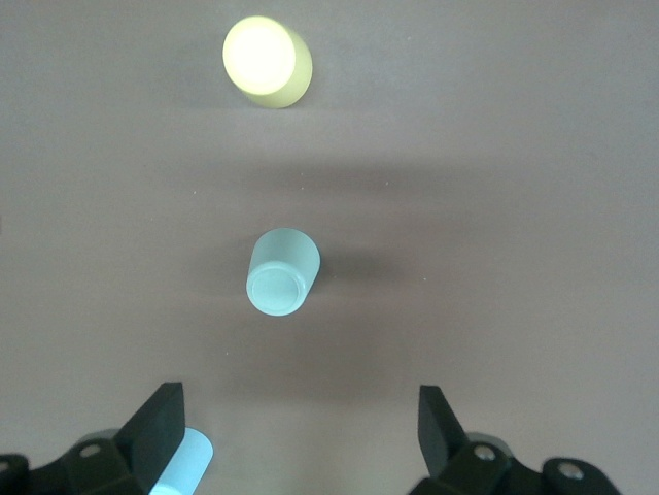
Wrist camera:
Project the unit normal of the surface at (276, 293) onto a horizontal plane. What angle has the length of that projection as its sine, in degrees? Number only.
1

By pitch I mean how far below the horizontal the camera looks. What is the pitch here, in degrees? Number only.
71

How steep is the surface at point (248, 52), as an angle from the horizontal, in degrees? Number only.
5

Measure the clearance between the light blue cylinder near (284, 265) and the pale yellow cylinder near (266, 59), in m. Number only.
0.12

